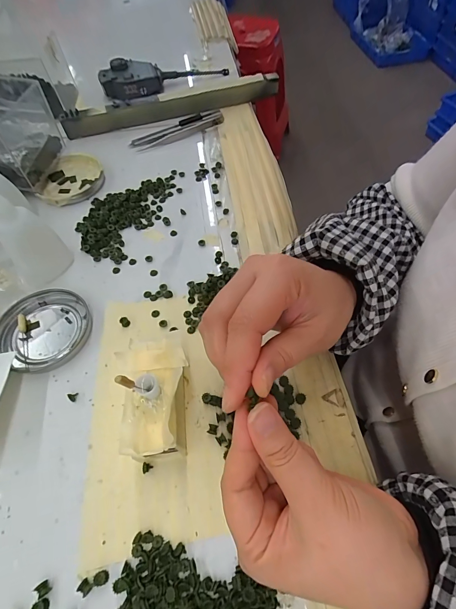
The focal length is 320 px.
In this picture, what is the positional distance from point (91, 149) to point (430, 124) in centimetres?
189.6

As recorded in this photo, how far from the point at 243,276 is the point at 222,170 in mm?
256

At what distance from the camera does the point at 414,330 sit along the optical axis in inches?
9.20

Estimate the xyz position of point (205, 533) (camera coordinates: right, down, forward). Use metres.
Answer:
(-0.014, 0.148, 0.196)

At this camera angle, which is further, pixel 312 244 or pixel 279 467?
pixel 312 244

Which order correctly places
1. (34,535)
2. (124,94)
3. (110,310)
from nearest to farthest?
(34,535) < (110,310) < (124,94)

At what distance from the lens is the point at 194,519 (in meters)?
0.202

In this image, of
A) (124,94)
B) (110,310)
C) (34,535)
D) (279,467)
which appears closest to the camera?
(279,467)

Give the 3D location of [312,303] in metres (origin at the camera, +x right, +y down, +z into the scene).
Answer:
(0.050, 0.000, 0.181)

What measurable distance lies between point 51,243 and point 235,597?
0.317m

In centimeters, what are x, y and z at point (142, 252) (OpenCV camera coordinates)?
(-8.5, -5.2, 33.6)

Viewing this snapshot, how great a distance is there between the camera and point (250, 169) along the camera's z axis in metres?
0.391

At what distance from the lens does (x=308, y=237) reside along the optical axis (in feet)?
0.752

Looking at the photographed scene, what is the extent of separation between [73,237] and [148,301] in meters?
0.124

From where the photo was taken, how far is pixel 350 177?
189.3cm

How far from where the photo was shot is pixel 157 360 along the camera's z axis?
233 mm

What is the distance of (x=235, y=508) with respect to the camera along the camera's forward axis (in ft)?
0.497

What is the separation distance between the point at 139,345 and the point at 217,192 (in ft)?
0.714

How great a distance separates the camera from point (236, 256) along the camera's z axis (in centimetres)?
32.4

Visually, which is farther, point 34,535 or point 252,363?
point 34,535

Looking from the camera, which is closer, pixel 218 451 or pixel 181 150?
pixel 218 451

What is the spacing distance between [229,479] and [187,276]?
199mm

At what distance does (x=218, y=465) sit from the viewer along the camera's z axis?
8.56 inches
